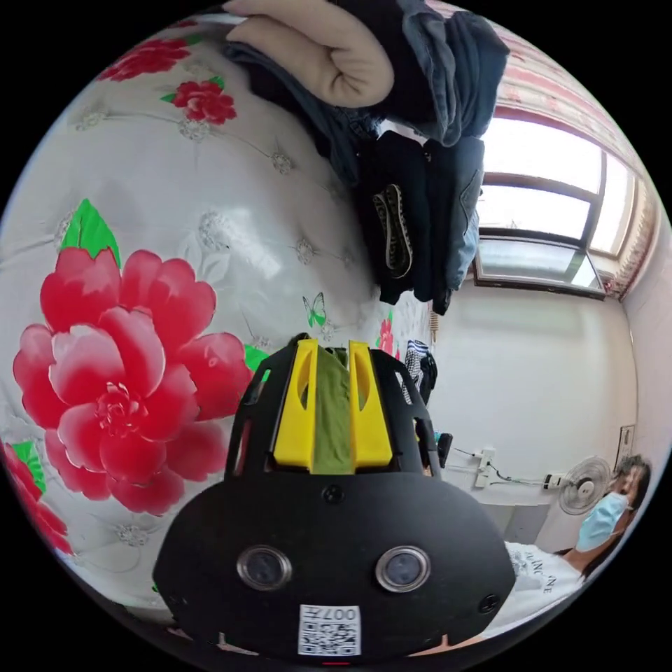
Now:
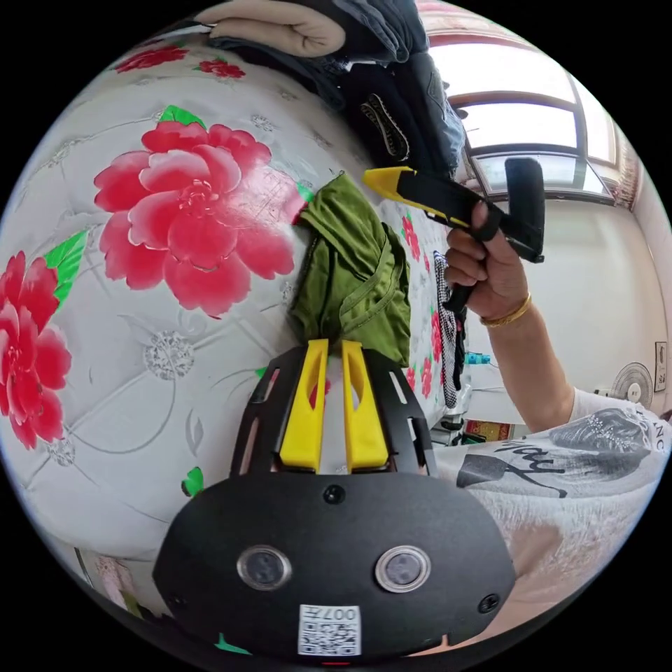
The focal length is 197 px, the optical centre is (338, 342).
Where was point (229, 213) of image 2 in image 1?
hidden
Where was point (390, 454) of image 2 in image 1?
on the gripper
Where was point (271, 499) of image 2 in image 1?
on the gripper
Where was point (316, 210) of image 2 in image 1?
hidden
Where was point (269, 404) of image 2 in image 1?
on the gripper
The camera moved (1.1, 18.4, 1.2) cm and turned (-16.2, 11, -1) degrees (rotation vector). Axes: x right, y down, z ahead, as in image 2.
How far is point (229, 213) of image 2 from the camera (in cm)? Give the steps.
Same point in image 1: hidden, so can't triangulate
Estimated depth ~ 13.1 cm
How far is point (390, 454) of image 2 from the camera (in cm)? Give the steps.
Same point in image 1: it moves with the camera, so can't triangulate
Estimated depth ~ 6.3 cm
